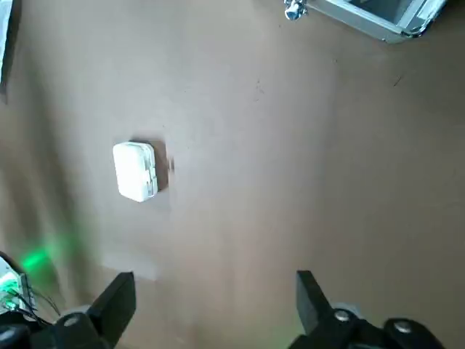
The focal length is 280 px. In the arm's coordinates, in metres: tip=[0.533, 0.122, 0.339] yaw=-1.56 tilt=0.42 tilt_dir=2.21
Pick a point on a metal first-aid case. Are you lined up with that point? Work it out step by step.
Metal first-aid case: pixel (383, 25)
Going straight down, the gripper lands at: (299, 141)
Gap right in the image ≈ 0.085 m
Gap up in the image ≈ 0.145 m
Image right, in the arm's axes = (cos(yaw), sin(yaw)) = (cos(-1.56), sin(-1.56)) = (0.011, -1.000)
Image up, in the arm's axes = (-sin(yaw), cos(yaw)) = (1.000, 0.011)
Move = gap right × image right + gap up × image up = 0.085 × (0.011, -1.000) + 0.145 × (1.000, 0.011) = (0.146, -0.083) m
Goal = tip + move = (0.533, 0.122) + (0.146, -0.083) = (0.679, 0.039) m
Distance to move = √(0.146² + (-0.083)²) = 0.168 m
Lined up (within 0.02 m)? 0.168 ≥ 0.02, so no
